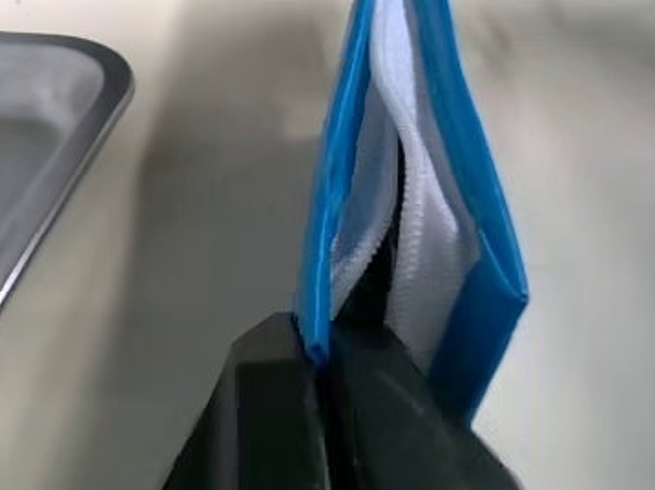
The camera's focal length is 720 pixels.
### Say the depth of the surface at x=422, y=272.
9.2 cm

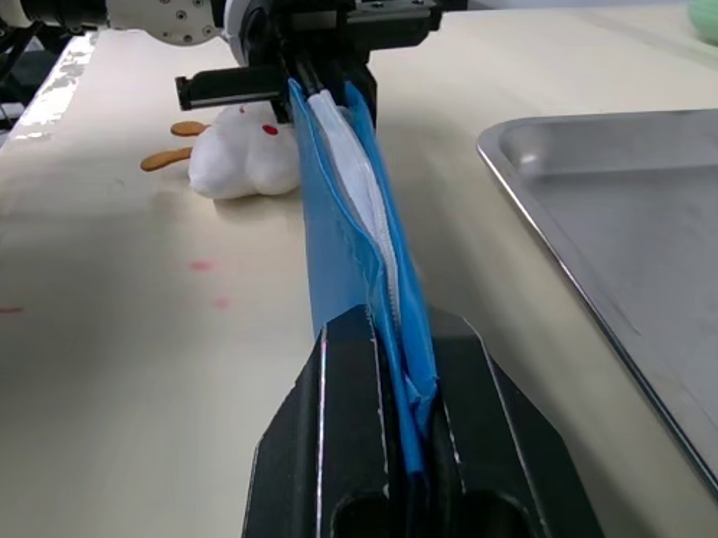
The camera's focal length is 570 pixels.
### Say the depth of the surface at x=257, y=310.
22.6 cm

